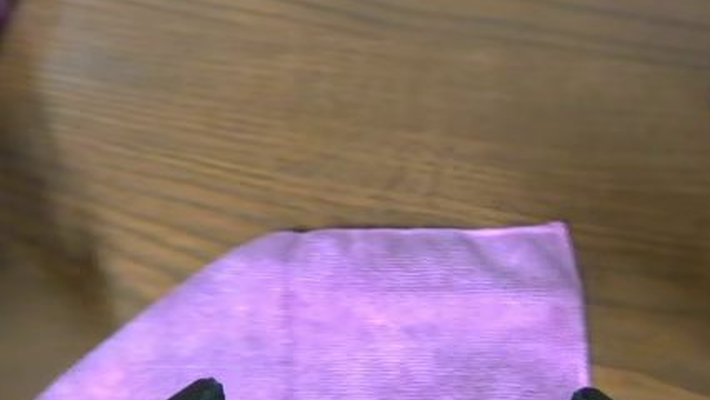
Operator: Which is at less depth: pixel column 382, row 9 or pixel column 85, row 372?
Robot: pixel column 85, row 372
Operator: Estimate, in the real 3D scene, the distance from pixel column 597, row 119 to pixel column 339, row 300.
Robot: approximately 6.8 inches
Operator: camera to pixel column 597, row 119 distance pls
Robot: approximately 11.5 inches
Operator: what is distance of pixel column 147, row 344 to the camera
Robot: approximately 11.5 inches
Operator: How much distance separates the camera from pixel column 484, row 159?
Robot: approximately 11.7 inches
